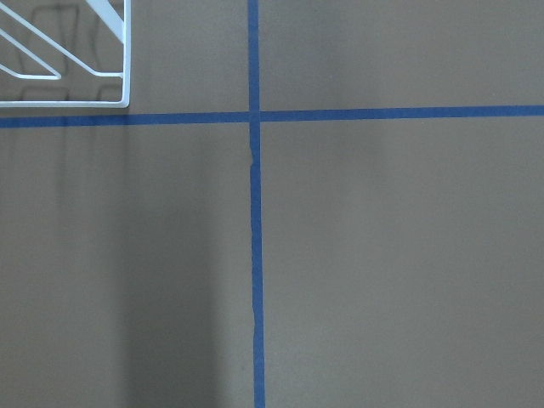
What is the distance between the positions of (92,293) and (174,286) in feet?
0.250

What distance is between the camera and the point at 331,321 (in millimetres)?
362

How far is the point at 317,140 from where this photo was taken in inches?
14.43

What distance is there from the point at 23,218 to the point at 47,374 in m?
0.145

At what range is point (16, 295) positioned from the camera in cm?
36.2

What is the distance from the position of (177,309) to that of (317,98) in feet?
0.773

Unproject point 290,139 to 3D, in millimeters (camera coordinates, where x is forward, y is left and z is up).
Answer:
(367, -16, 59)

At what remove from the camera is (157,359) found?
1.183ft

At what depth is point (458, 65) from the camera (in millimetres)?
369

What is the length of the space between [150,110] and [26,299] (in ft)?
0.684

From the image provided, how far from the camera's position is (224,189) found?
0.365 m

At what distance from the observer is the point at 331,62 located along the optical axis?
0.369 m

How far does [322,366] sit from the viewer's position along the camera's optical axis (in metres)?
0.360

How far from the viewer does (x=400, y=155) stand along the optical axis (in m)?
0.366

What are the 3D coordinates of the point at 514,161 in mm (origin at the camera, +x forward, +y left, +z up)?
(366, -226, 38)

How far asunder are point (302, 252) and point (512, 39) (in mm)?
283

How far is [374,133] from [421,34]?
0.340ft

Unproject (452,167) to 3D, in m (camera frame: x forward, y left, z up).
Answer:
(0.366, -0.167, 0.033)
